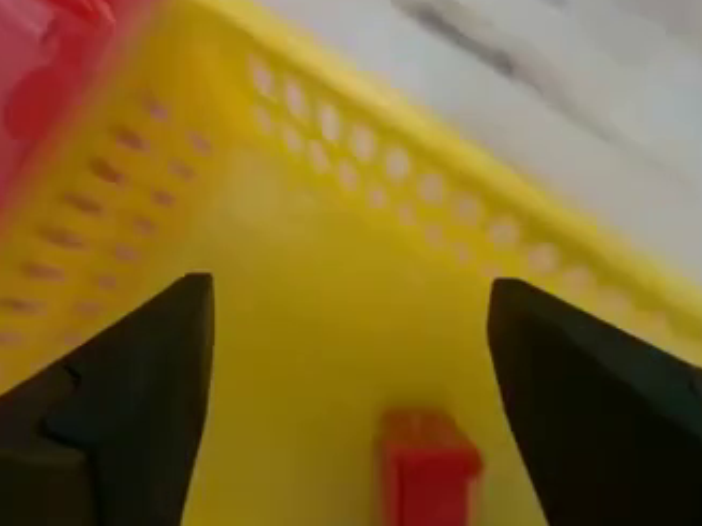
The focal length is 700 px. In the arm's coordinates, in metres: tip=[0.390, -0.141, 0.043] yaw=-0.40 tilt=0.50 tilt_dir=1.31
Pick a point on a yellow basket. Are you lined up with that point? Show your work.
Yellow basket: pixel (243, 245)
Going straight down, the gripper lands at: (352, 296)
Error right in the image ≈ -0.025 m
Error up in the image ≈ 0.012 m
Image right, in the arm's axes = (cos(yaw), sin(yaw)) = (cos(-0.40), sin(-0.40)) = (0.921, -0.389)
Image up, in the arm's axes = (-sin(yaw), cos(yaw)) = (0.389, 0.921)
Move = error right × image right + error up × image up = -0.025 × (0.921, -0.389) + 0.012 × (0.389, 0.921) = (-0.018, 0.021) m
Goal = tip + move = (0.390, -0.141) + (-0.018, 0.021) = (0.372, -0.120) m
Distance to move = √((-0.018)² + 0.021²) = 0.028 m
Lined up (within 0.02 m)? 0.028 ≥ 0.02, so no
